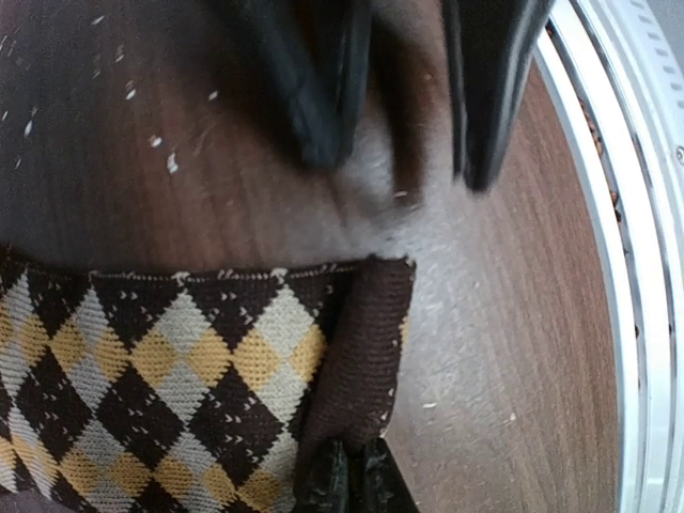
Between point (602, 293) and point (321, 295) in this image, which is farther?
point (602, 293)

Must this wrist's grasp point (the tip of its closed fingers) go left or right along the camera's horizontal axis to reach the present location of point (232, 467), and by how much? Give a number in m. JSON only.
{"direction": "left", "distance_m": 0.035}

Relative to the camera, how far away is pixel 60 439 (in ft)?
0.252

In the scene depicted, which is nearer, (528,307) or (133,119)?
(133,119)

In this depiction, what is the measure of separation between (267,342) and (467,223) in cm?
6.8

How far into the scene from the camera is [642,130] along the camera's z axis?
124 mm

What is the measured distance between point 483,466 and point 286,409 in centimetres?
7.4

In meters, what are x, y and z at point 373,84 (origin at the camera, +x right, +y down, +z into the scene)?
(0.007, -0.056, 0.102)

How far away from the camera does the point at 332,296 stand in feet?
0.310

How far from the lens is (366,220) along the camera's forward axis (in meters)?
0.101

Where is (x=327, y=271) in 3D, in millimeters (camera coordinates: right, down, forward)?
(-6, 1, 95)

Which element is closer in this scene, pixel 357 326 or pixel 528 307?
pixel 357 326

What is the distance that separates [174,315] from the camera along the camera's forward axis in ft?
0.282

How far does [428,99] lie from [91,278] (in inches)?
4.51

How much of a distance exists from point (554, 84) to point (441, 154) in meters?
0.065

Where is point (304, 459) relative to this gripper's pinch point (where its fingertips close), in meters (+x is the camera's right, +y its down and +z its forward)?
(-0.014, 0.000, -0.004)

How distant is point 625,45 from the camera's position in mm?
123

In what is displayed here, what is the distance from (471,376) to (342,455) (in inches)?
1.94

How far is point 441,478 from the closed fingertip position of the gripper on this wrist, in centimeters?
3.7

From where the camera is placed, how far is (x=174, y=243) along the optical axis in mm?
92

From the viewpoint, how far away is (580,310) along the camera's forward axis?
116 millimetres

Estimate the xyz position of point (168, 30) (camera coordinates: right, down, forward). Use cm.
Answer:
(-6.0, -7.8, 9.0)

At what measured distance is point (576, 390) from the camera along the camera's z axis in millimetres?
116

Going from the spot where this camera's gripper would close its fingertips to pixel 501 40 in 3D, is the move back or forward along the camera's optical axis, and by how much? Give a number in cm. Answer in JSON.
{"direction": "back", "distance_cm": 4.7}
